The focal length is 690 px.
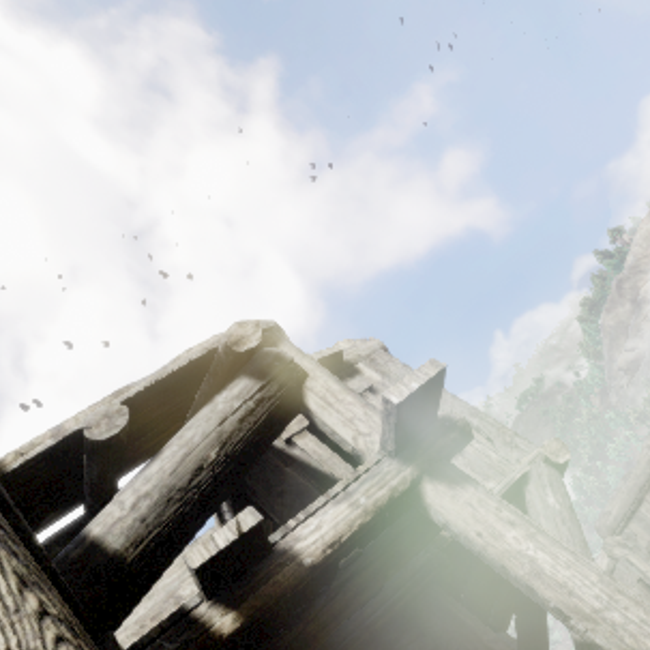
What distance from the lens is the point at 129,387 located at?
4903 millimetres

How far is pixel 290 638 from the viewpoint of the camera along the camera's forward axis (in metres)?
4.72

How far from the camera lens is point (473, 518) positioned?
14.3 feet

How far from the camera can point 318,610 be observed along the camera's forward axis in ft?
15.9

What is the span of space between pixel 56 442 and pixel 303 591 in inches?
79.5

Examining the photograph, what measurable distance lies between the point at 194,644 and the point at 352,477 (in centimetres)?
145

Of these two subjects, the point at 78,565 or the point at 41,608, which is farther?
the point at 78,565

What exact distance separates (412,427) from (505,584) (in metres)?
5.91

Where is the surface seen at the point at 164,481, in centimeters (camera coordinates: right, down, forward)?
(-105, 106, 452)

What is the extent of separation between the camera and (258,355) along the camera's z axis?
5.45 metres

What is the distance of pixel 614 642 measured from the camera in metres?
3.76

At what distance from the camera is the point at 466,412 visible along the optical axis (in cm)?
791

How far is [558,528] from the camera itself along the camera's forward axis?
22.1 ft

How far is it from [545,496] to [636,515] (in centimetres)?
507

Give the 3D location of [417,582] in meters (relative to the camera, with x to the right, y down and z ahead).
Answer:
(0.85, 2.36, 6.00)

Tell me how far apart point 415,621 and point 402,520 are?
1.32 m

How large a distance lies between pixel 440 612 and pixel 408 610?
300mm

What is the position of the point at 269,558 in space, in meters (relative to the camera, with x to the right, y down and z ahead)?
(-0.33, 1.46, 4.14)

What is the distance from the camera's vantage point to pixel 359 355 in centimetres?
873
